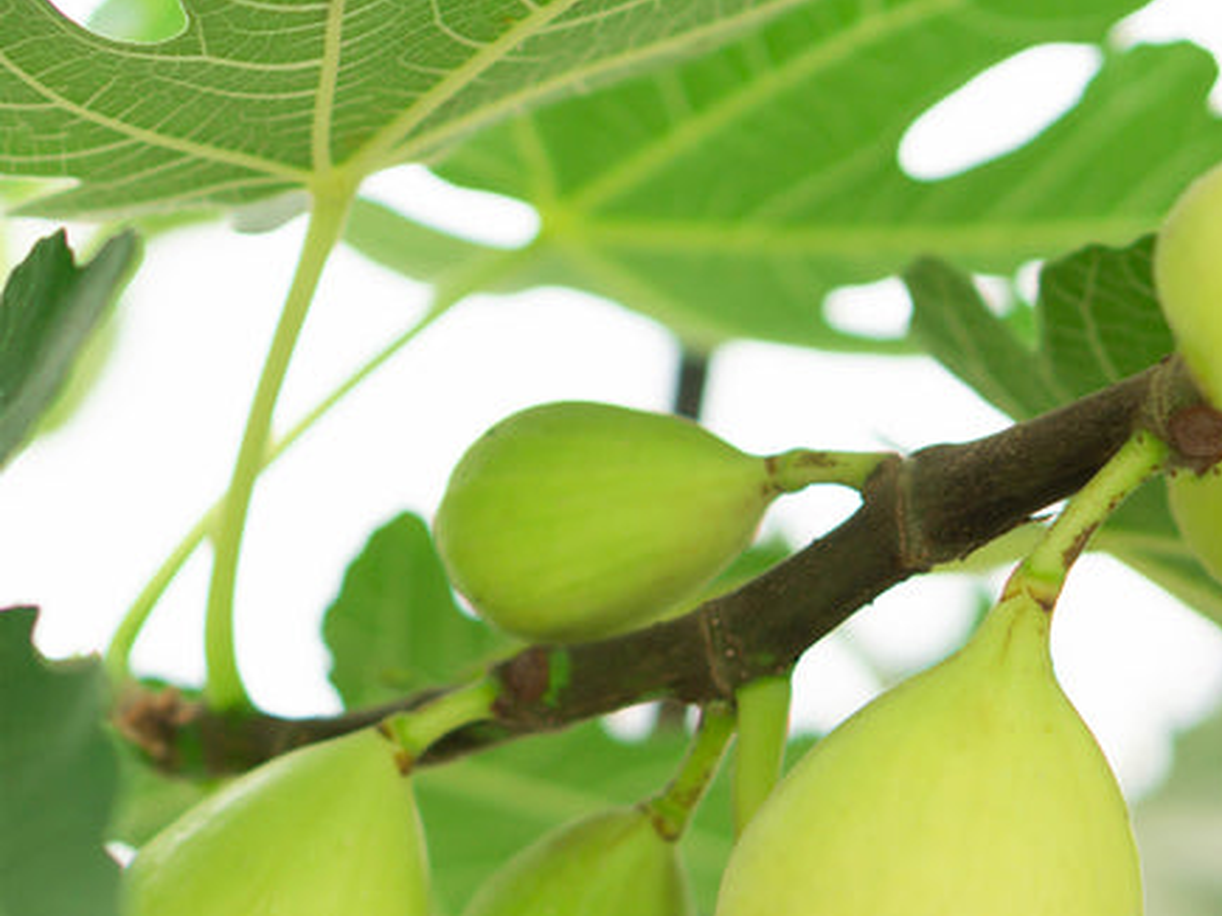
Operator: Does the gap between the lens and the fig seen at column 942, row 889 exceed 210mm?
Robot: yes
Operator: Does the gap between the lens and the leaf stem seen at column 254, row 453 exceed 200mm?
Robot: yes
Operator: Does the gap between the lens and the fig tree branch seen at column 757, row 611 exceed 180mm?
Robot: yes
